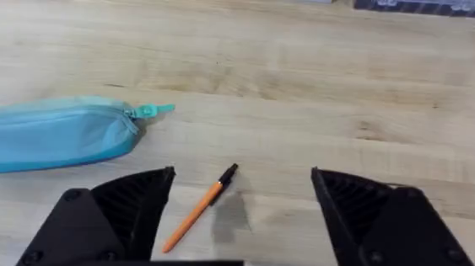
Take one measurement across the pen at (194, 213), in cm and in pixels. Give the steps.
Actual size ~ 14.8 cm
Endpoints: (162, 251), (237, 165)
Size in pixels = sqrt((237 - 162)**2 + (251 - 165)**2) = 114 px
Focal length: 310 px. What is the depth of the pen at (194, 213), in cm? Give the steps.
Depth = focal length * actual size / size in pixels = 310 * 14.8 / 114 = 40.2 cm
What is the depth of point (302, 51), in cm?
45.7
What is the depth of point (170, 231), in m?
0.404
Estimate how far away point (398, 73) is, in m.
0.441
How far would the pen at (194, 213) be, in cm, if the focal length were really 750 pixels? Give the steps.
Depth = focal length * actual size / size in pixels = 750 * 14.8 / 114 = 97.4 cm
